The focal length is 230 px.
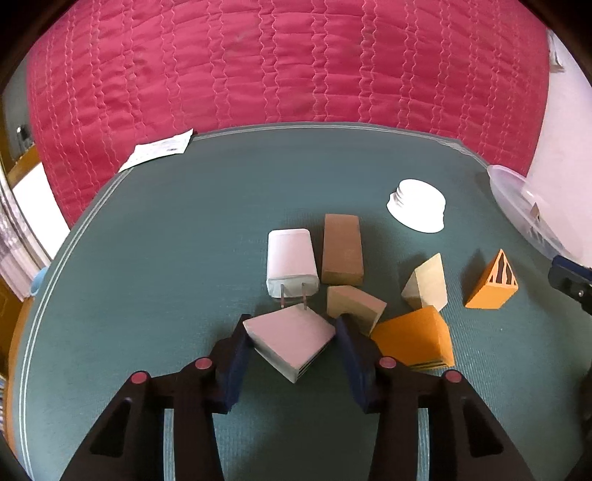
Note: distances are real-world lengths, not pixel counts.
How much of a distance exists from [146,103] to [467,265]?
1.966 feet

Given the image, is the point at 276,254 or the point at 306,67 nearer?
the point at 276,254

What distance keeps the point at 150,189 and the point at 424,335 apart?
0.330 metres

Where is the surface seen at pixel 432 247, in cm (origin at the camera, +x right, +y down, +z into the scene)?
(11.7, -1.0, 17.4)

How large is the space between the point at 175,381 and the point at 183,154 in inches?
14.60

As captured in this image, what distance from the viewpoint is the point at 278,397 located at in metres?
0.103

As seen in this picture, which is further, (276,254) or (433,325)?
(276,254)

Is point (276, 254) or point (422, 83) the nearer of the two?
point (276, 254)

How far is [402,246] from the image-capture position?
0.175 m

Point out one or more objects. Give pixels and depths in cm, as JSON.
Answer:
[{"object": "orange striped wedge", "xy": [492, 283], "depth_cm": 11.1}, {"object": "tan block", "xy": [355, 305], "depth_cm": 11.2}, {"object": "red quilted cover", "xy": [296, 63], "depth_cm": 32.2}, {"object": "paper slip", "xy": [159, 150], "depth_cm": 33.4}, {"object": "white threaded lid", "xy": [416, 207], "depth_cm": 18.1}, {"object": "orange block", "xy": [414, 339], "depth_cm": 10.3}]

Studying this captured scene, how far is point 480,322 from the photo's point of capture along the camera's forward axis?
12.4 centimetres

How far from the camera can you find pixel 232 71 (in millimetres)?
317

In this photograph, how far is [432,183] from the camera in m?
0.251

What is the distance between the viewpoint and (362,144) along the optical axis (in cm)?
32.4

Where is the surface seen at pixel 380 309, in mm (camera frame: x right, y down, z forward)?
(42, 25, 108)

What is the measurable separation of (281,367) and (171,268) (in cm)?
11.9

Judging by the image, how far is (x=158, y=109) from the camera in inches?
13.19

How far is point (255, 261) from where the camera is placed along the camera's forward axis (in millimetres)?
165
